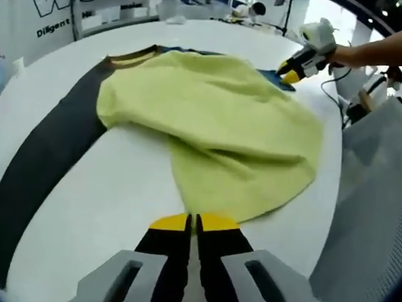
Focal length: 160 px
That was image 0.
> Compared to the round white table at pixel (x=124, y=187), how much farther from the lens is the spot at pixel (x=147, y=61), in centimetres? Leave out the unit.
15.5
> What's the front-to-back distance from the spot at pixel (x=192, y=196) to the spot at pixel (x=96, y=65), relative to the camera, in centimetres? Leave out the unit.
11.2
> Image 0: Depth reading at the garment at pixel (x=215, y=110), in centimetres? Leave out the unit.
21.1
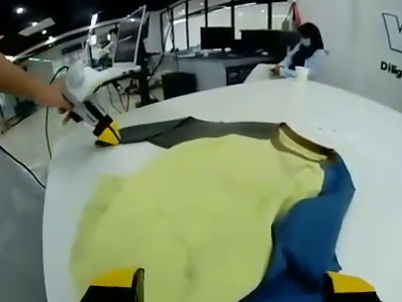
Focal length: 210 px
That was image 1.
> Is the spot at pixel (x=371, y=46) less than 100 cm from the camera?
nope
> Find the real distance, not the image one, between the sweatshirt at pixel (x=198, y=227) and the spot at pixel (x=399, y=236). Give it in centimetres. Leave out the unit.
26.7
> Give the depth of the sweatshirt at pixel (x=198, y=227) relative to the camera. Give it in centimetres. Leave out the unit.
22.8
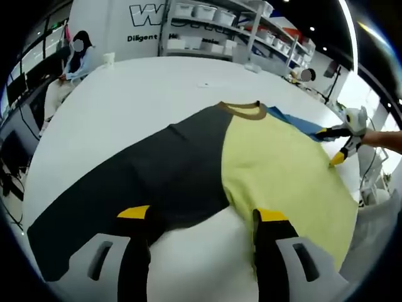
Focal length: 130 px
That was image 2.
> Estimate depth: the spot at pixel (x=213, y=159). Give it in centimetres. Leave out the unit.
17.7
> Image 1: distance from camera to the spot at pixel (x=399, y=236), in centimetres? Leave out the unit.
16.1
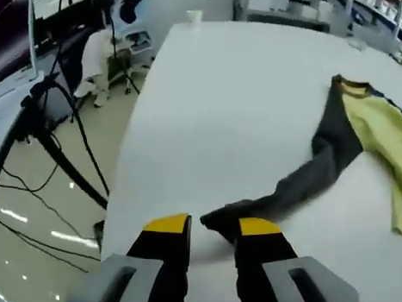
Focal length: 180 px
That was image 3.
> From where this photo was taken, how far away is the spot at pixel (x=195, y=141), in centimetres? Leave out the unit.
25.1
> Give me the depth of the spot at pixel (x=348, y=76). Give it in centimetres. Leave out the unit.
37.5
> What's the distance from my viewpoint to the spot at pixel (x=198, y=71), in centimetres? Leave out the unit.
38.8
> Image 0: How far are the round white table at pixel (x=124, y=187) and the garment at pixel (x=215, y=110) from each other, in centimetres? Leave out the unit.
14.7
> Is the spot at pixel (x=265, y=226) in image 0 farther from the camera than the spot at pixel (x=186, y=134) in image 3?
nope
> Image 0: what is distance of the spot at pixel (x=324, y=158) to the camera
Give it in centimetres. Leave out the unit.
18.8
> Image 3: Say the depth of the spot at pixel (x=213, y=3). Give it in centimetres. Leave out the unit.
187.2
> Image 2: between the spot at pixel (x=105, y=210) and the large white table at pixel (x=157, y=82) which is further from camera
large white table at pixel (x=157, y=82)
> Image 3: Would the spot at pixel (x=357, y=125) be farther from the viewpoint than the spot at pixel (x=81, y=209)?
nope
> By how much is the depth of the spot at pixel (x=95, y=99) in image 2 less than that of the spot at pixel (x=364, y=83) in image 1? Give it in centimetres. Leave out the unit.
161.8
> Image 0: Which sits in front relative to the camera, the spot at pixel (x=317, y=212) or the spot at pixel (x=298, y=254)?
spot at pixel (x=298, y=254)
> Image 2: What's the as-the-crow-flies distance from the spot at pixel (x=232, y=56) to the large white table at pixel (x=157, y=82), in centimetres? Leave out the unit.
186.5
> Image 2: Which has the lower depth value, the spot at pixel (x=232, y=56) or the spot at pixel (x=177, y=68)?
spot at pixel (x=177, y=68)
